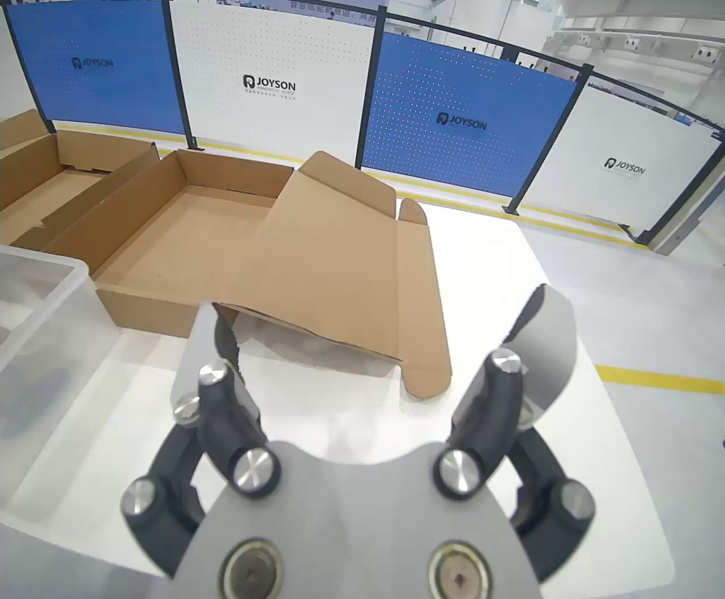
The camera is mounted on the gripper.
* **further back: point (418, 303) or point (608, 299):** point (608, 299)
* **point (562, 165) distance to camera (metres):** 2.2
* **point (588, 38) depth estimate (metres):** 2.1
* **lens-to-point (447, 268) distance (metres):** 0.4
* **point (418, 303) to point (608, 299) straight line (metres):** 2.1
